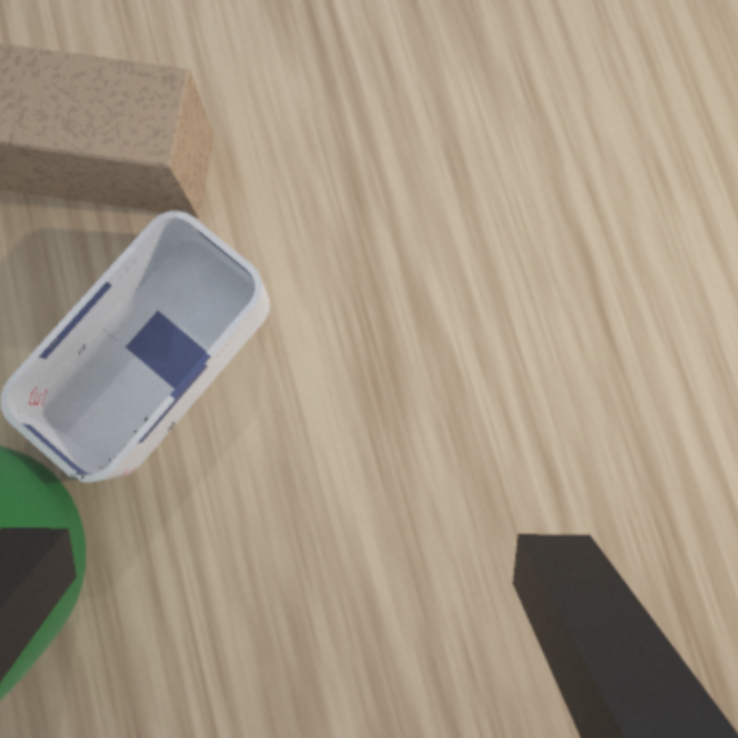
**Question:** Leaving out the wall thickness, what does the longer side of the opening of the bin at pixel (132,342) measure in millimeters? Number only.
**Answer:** 88

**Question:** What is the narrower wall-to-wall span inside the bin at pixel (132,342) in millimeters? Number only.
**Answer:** 43

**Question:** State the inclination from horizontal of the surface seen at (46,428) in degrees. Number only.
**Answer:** 89

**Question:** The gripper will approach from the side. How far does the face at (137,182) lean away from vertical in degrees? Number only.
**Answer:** 0

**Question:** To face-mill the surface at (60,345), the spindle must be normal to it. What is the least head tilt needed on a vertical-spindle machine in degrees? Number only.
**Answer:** 89

